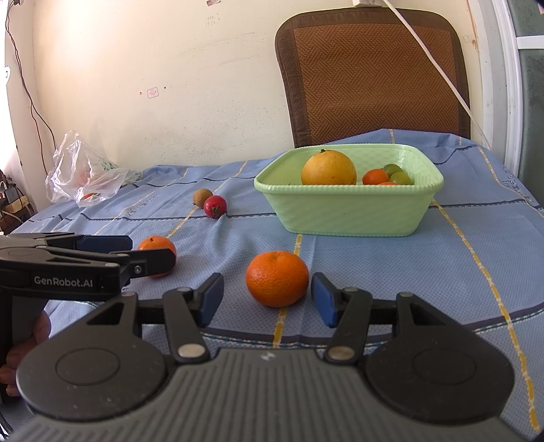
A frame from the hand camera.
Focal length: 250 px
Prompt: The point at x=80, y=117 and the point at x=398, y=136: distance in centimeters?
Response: about 86.6 centimeters

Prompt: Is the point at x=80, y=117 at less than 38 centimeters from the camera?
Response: no

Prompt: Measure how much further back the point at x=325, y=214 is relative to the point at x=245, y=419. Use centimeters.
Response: about 17.1 centimeters

